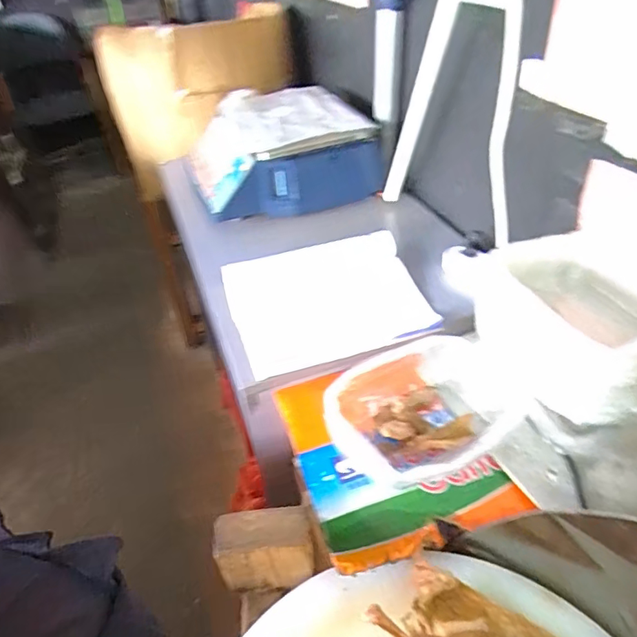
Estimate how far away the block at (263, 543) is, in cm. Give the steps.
Endpoints: (212, 548), (314, 549)
True span ≈ 11.5 cm
Span in the image = sqrt((314 - 212)^2 + (549 - 548)^2) = 102 px
Focal length ≈ 500 px
Distance from the camera = focal length * true span / span in the image = 500 * 11.5 / 102 = 56.4 cm
